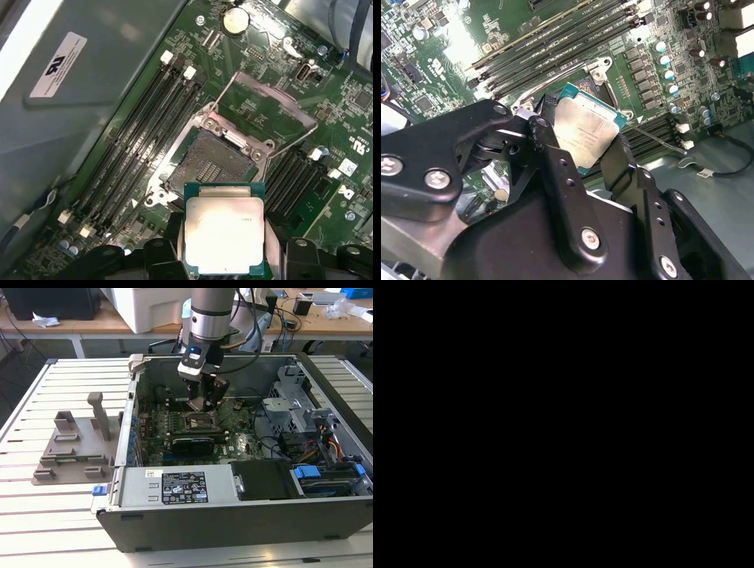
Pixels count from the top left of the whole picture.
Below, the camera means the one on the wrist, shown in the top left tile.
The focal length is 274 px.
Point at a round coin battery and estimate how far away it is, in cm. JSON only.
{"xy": [234, 20], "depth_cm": 21.3}
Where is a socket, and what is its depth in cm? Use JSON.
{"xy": [211, 159], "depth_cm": 22.4}
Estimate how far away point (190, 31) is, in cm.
21.9
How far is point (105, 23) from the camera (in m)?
0.123
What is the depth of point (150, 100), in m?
0.221
